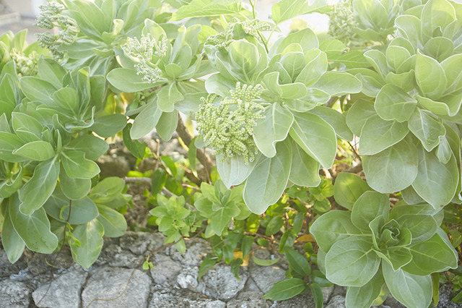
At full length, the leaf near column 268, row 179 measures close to 5.6 inches.
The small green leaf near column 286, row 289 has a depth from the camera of 53.2 inches.
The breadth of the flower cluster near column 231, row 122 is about 5.3 inches.
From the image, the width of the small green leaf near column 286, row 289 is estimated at 1.6 inches.
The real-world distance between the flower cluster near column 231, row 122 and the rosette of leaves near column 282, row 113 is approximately 4.2 inches.
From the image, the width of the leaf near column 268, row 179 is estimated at 2.7 inches.
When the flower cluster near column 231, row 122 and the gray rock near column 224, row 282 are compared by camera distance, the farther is the gray rock.
